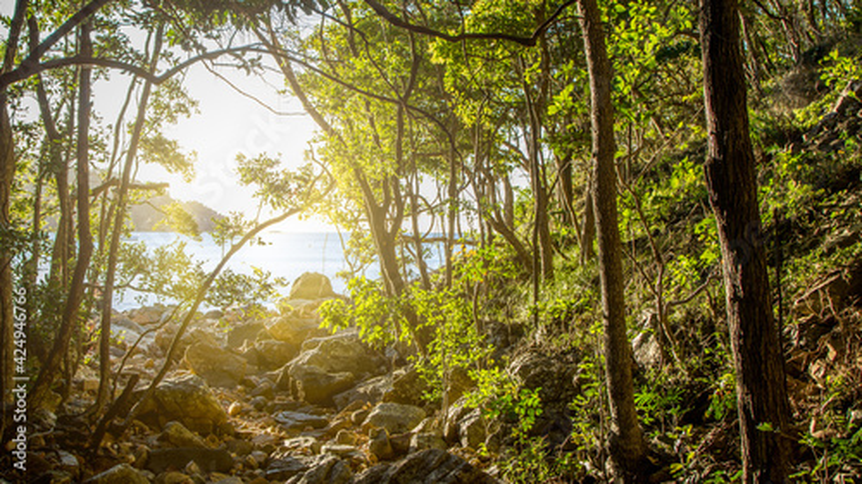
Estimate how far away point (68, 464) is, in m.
5.477
